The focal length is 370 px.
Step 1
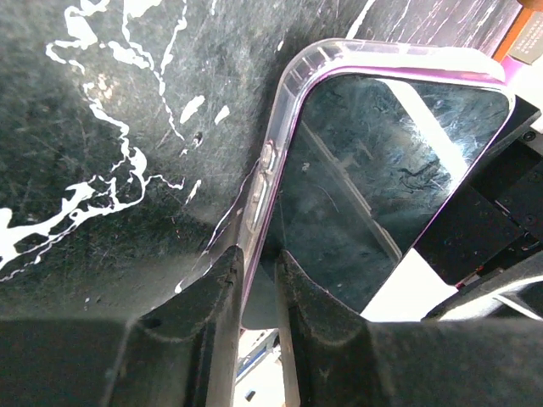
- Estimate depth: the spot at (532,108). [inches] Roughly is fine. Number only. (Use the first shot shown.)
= 8
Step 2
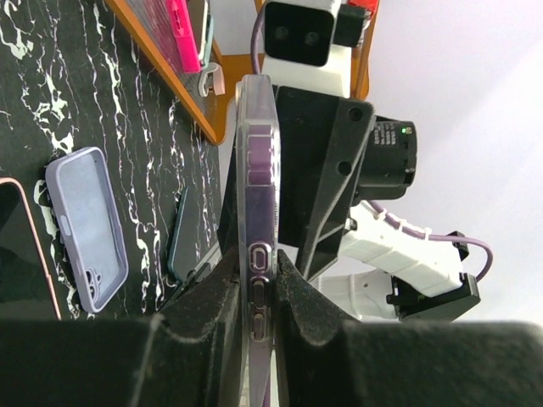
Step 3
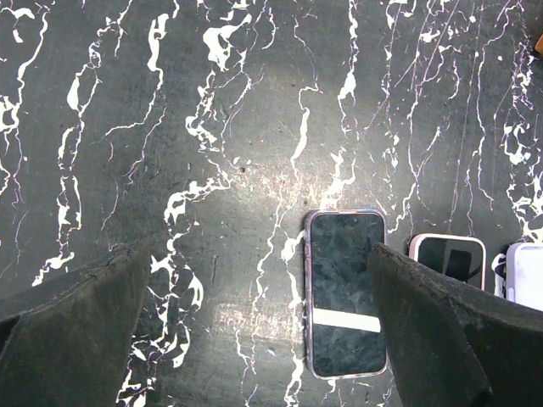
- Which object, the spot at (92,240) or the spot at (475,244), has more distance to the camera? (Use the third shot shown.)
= spot at (475,244)
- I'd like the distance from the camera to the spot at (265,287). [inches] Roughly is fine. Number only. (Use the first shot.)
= 6
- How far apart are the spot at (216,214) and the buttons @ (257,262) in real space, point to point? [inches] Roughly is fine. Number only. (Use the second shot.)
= 28
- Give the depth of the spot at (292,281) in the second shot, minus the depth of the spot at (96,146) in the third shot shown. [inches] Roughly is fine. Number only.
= -8
